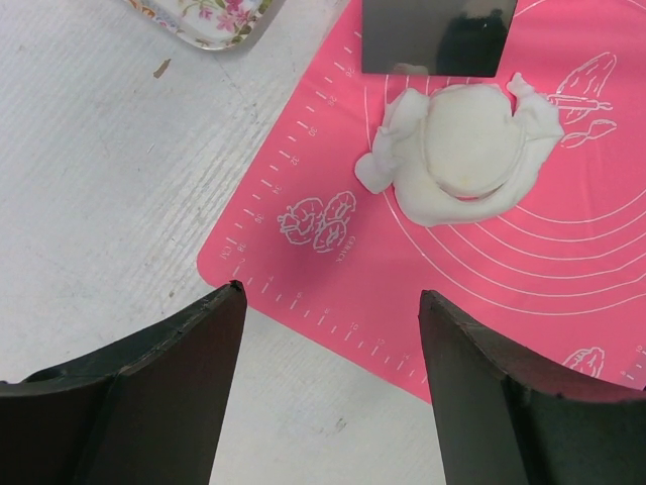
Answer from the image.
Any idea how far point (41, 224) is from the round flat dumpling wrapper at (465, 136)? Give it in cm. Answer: 23.9 cm
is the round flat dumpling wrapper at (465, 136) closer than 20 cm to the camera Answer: no
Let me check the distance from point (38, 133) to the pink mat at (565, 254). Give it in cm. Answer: 31.3 cm
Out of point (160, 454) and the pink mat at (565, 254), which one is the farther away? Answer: the pink mat at (565, 254)
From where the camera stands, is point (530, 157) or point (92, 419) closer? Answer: point (92, 419)
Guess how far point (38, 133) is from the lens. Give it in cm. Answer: 23.8 cm
